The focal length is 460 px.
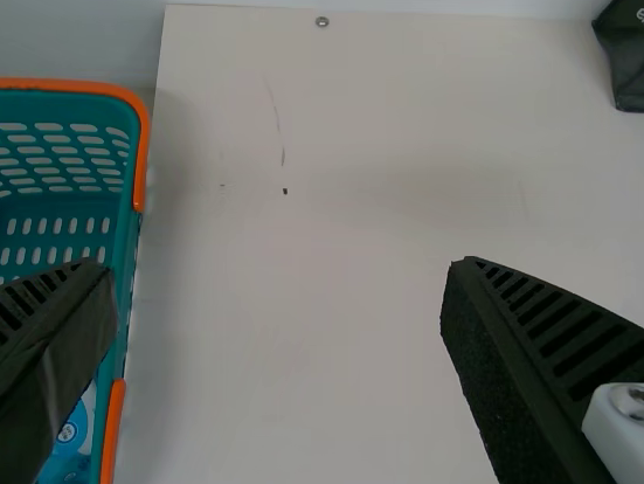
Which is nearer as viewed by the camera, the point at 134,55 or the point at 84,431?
the point at 84,431

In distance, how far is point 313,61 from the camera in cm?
47.7

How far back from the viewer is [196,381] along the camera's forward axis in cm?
36.2

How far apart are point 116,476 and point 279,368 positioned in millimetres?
142

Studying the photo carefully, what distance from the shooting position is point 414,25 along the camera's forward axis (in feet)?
1.654

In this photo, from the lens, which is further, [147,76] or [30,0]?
[147,76]

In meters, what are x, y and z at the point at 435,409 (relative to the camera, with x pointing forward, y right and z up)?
(0.371, 0.091, -0.135)

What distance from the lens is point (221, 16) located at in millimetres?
486

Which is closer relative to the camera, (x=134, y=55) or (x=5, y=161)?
(x=5, y=161)

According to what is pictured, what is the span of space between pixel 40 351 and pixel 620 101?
1.854ft

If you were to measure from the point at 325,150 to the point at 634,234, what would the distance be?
1.003 feet

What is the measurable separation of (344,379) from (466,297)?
11.45 inches

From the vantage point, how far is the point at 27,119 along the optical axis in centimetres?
41.9

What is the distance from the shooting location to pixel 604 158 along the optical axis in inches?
18.30

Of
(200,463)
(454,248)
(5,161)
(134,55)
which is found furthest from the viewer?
(134,55)

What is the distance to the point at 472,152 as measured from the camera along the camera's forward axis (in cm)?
45.5

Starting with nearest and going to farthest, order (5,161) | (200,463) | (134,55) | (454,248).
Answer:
(200,463) → (454,248) → (5,161) → (134,55)

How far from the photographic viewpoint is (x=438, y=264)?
16.23 inches

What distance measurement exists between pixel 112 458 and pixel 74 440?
0.168m

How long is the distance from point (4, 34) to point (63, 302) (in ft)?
1.925

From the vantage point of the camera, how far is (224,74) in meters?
0.462

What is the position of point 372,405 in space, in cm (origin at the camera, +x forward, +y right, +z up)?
(36.8, 4.0, -13.0)

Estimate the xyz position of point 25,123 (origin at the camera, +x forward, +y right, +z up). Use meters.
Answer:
(0.424, -0.285, 0.114)
